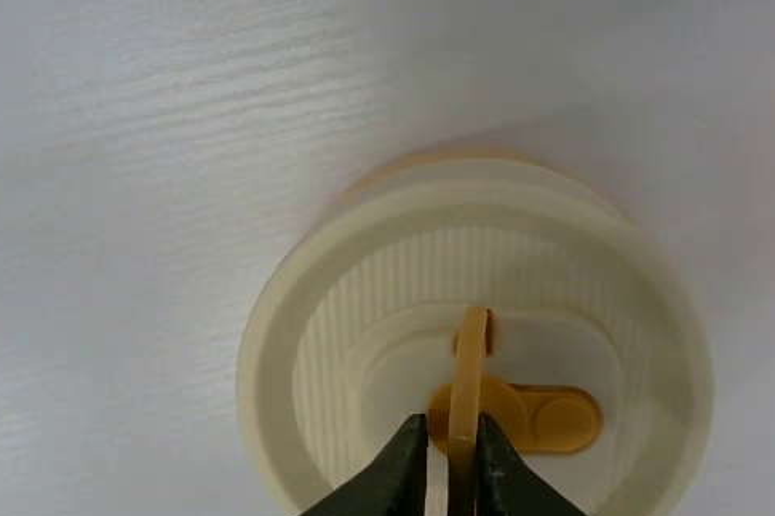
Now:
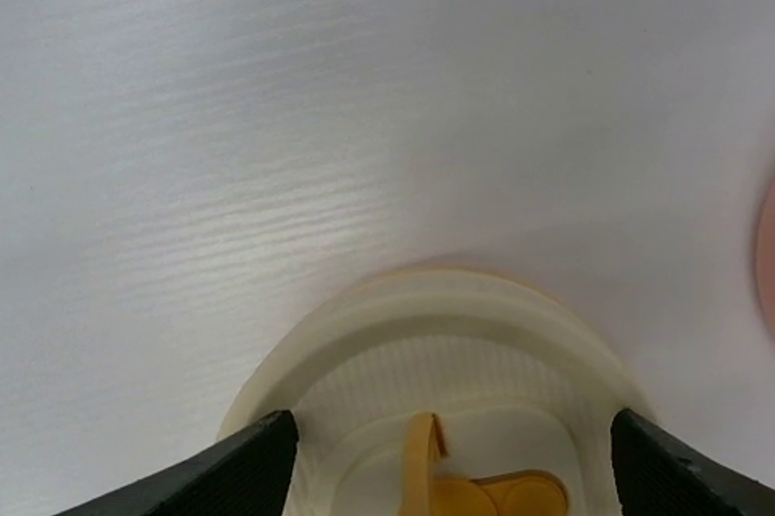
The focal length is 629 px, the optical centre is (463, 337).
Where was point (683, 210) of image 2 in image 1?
[737, 111]
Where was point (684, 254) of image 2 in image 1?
[733, 159]
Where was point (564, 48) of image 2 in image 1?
out of view
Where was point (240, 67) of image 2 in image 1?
out of view
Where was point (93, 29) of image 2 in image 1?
out of view
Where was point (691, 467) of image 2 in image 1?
on the gripper
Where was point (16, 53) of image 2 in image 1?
out of view
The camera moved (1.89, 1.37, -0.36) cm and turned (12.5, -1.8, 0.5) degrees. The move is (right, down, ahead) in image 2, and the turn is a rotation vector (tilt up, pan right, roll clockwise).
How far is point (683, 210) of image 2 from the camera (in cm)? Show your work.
Same point in image 1: (737, 111)
Lens distortion: small
Corrected for the turn = (737, 111) rotated by (-12.5, 1.8, -0.5) degrees = (744, 253)
Parallax in x = 744 - 683 = 61 px
Pixels from centre = 744 - 463 = 281 px
Depth = (focal length * move right - pixels from centre * move ahead) / parallax = (629 * 1.89 - 281 * (-0.36)) / 61 = (1188.81 - (-101.16)) / 61 = 1289.97 / 61 = 21.1 cm
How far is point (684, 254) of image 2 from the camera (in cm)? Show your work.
Same point in image 1: (733, 159)
Lens distortion: small
Corrected for the turn = (733, 159) rotated by (-12.5, 1.8, -0.5) degrees = (745, 297)
Parallax in x = 745 - 684 = 61 px
Pixels from centre = 745 - 463 = 282 px
Depth = (focal length * move right - pixels from centre * move ahead) / parallax = (629 * 1.89 - 282 * (-0.36)) / 61 = (1188.81 - (-101.52)) / 61 = 1290.33 / 61 = 21.2 cm
